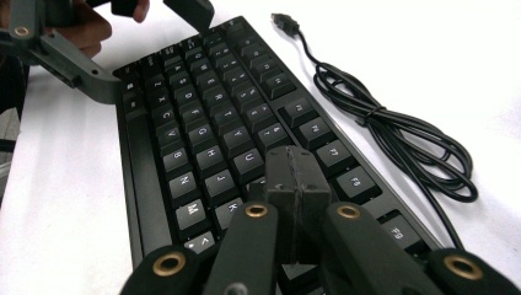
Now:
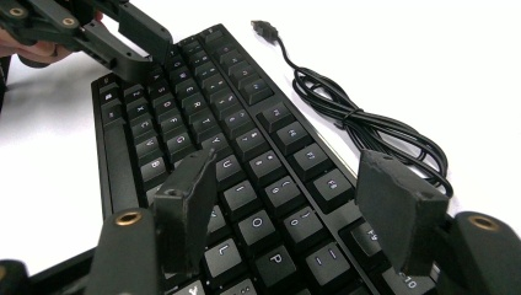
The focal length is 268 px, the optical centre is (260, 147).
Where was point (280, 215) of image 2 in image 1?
hidden
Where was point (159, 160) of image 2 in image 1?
[181, 150]
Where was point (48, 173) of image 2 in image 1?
[71, 160]
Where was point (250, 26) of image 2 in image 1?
[270, 19]
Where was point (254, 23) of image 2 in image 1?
[275, 16]
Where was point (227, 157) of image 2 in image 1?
[250, 150]
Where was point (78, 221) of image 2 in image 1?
[101, 207]
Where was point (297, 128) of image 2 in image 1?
[320, 124]
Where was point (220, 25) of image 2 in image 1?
[241, 17]
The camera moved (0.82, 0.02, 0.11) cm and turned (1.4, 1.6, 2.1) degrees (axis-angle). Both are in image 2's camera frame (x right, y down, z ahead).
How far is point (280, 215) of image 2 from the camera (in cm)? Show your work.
In image 1: hidden, so can't triangulate
Depth by eye ≈ 12.7 cm
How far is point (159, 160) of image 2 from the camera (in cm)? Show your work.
In image 1: (181, 150)
Lens distortion: small
Corrected for the turn = (181, 150) rotated by (-1.4, -1.6, -2.1) degrees = (173, 160)
Disparity in x = 173 - 159 = 14 px
Pixels from centre = 173 - 260 = -87 px
Depth = (focal length * move right - pixels from centre * move ahead) / disparity = (268 * 0.82 - (-87) * 0.11) / 14 = (219.76 - (-9.57)) / 14 = 229.33 / 14 = 16.4 cm
